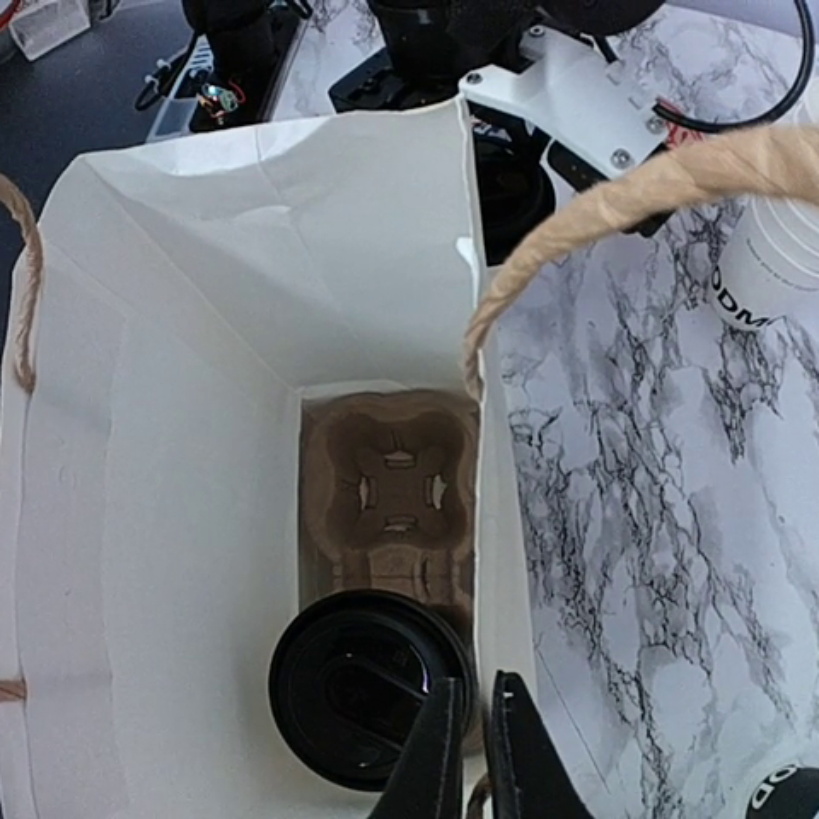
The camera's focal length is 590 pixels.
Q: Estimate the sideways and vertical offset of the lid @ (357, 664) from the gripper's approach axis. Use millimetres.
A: Left by 47 mm, down by 105 mm
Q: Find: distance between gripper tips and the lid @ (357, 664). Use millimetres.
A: ~147 mm
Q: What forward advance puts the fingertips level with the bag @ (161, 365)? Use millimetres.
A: ~128 mm
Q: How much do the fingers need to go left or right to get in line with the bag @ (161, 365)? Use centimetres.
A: Left by 11.8 cm
